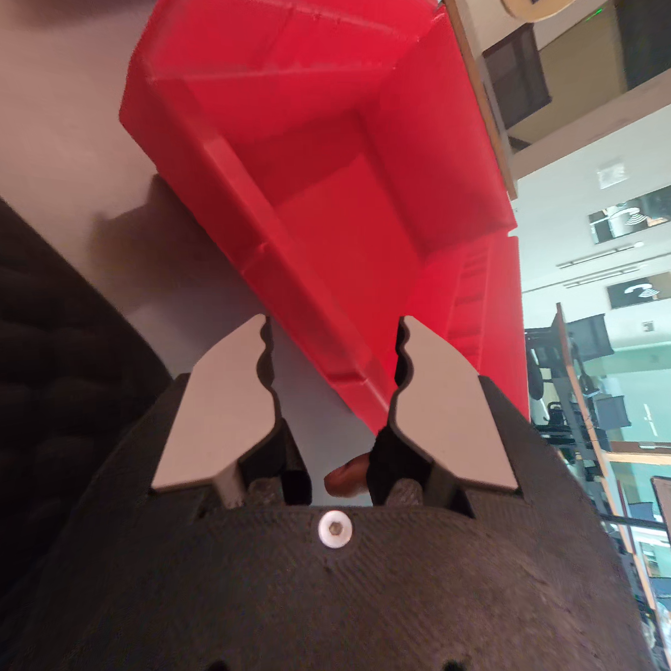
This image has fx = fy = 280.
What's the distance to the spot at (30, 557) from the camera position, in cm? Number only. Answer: 7.0
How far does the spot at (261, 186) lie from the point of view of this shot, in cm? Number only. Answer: 17.9
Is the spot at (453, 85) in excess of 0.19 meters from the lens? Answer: Yep.
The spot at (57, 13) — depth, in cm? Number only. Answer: 11.7
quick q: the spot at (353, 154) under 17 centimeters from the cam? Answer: Nope.
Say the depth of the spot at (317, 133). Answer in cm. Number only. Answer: 23.6
